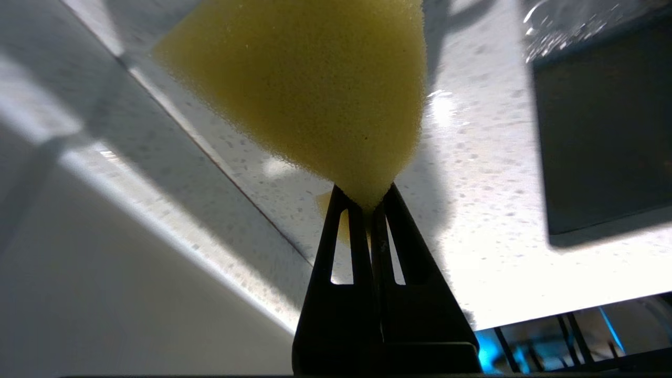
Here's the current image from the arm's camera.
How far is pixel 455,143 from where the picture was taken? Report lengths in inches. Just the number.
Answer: 6.9
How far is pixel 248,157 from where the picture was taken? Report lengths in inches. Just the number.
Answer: 7.0
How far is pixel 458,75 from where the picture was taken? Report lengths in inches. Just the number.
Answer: 5.9
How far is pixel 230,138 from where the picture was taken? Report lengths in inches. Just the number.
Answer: 6.7
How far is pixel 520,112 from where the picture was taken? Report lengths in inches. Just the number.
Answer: 6.4
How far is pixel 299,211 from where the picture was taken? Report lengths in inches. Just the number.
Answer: 8.2
